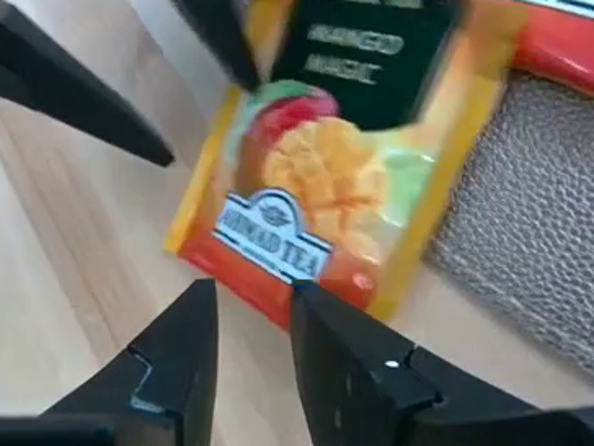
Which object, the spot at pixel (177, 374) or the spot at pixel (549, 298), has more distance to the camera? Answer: the spot at pixel (549, 298)
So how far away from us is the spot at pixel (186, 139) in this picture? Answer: 14.0 cm
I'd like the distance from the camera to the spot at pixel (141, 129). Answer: 12.0 cm
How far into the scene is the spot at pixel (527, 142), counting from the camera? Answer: 10.6 cm
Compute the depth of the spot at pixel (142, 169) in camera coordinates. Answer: 14.6 cm
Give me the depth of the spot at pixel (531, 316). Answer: 10.3 cm
